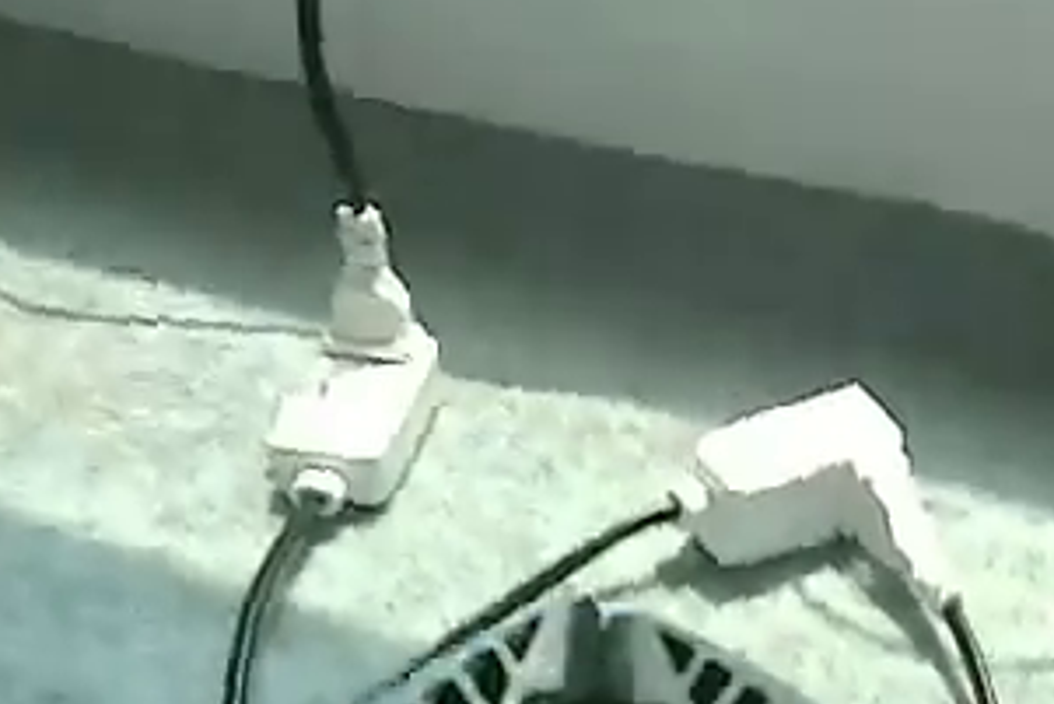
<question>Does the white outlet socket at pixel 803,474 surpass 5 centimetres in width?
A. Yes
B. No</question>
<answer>B</answer>
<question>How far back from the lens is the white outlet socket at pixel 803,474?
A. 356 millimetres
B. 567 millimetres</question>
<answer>A</answer>
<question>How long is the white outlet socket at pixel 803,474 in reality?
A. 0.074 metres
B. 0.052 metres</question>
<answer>B</answer>
